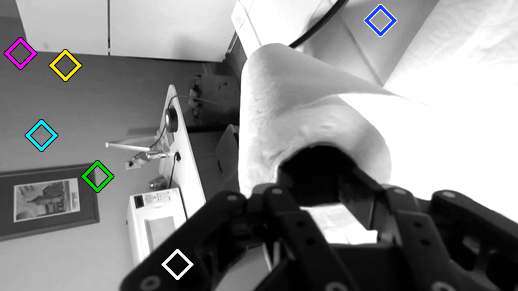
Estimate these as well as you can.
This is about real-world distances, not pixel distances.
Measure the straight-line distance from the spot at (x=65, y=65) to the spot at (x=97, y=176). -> The distance is about 1.06m.
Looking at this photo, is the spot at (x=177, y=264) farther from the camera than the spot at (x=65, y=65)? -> No.
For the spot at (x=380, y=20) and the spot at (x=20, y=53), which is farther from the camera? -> My answer is the spot at (x=20, y=53).
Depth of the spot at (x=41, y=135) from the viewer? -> 2.16m.
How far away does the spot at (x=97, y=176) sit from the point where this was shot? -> It's 2.18m away.
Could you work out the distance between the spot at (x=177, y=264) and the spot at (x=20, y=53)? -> Around 3.09m, point to point.
